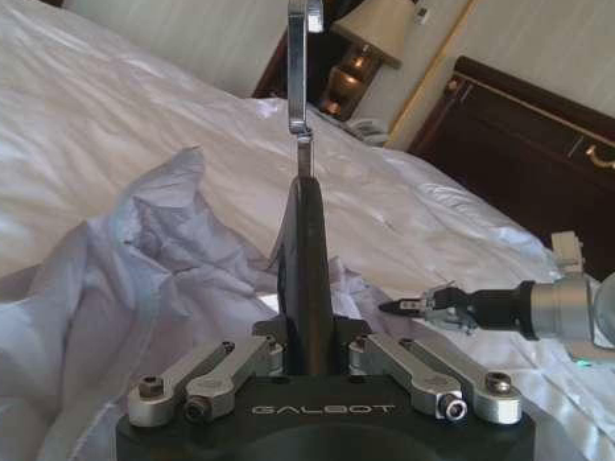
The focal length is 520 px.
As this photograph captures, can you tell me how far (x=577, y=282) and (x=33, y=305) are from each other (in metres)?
0.534

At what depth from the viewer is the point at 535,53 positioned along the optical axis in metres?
2.342

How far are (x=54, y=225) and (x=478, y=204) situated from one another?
180.8cm

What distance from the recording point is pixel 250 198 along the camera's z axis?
898mm

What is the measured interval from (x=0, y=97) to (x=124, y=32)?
309.2 cm

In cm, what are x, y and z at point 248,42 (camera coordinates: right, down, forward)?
(-44.8, -143.1, 389.2)

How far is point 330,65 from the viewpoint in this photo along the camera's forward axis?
3.876 metres

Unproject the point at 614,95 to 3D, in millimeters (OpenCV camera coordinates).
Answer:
(1193, -526, 2057)

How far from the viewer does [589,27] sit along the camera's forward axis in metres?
2.183

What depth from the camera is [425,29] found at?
9.413 ft

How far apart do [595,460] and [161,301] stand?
636 mm

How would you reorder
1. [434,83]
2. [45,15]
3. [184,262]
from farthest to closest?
[434,83], [45,15], [184,262]

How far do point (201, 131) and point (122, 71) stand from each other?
297mm

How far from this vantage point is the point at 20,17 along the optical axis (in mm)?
1174

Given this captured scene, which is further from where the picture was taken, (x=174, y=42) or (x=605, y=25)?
(x=174, y=42)

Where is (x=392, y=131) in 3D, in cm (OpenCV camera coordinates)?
(46.9, -55.0, 289.0)

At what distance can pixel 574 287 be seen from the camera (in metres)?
0.579

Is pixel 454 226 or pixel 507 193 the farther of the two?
pixel 507 193

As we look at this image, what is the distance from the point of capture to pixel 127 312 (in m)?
0.441

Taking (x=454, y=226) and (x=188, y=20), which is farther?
(x=188, y=20)

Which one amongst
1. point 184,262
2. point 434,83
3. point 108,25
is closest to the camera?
point 184,262

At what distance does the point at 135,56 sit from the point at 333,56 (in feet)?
8.453

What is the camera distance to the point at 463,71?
2.526 meters
